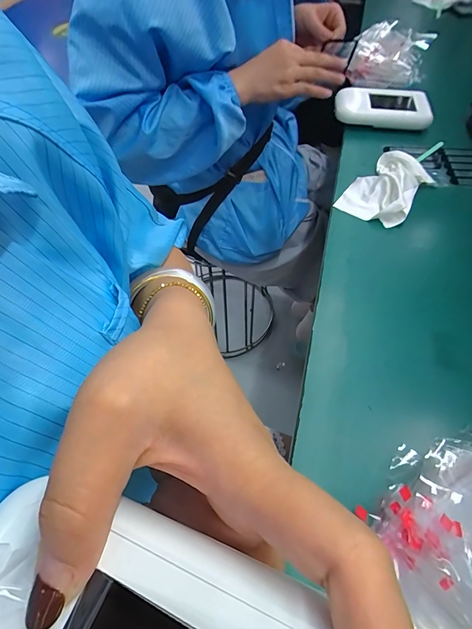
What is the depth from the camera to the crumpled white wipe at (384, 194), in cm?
49.2
